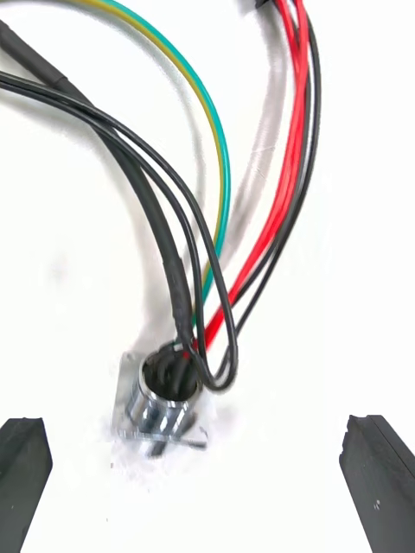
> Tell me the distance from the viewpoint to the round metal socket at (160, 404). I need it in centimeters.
around 10.9cm
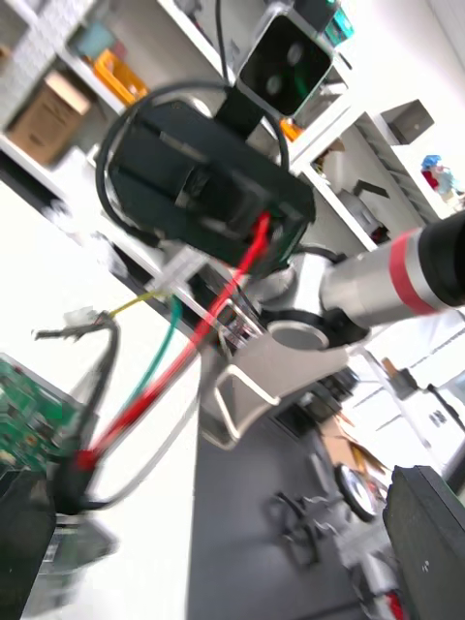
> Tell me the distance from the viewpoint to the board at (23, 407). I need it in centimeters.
around 33.0cm
